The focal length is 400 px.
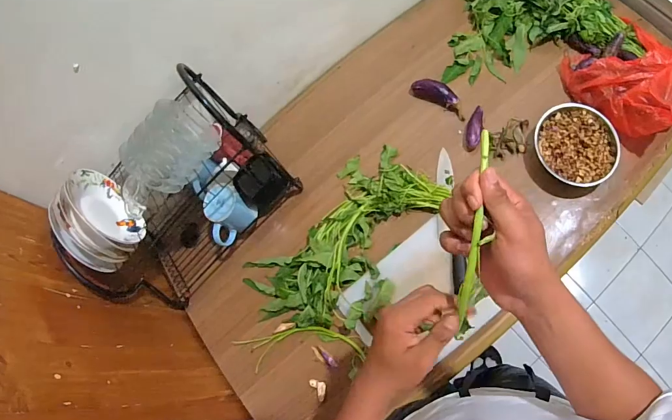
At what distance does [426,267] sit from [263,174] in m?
0.387

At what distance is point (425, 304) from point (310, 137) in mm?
650

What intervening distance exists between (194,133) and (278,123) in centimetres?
30.4

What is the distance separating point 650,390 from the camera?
0.980ft

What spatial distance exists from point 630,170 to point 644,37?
35.2 centimetres

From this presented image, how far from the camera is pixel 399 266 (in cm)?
77.6

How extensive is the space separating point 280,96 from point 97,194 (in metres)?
0.495

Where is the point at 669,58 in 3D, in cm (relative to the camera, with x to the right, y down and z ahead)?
(67.2, -33.0, 57.2)

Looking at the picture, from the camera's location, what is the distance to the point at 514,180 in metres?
0.775

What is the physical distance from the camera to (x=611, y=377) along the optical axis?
12.06 inches

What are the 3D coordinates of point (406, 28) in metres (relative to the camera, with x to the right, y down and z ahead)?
(0.168, -0.468, 0.947)

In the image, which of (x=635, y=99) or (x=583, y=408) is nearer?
(x=583, y=408)

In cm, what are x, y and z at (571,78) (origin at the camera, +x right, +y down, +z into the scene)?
(51.1, -30.1, 74.8)

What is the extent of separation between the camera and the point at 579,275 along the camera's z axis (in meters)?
1.287

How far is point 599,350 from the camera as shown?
12.19 inches

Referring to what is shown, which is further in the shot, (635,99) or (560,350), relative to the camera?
(635,99)

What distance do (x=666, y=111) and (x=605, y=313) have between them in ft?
3.147

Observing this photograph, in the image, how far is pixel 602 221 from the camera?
0.679 metres

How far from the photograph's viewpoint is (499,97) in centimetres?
81.7

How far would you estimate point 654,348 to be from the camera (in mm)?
1091
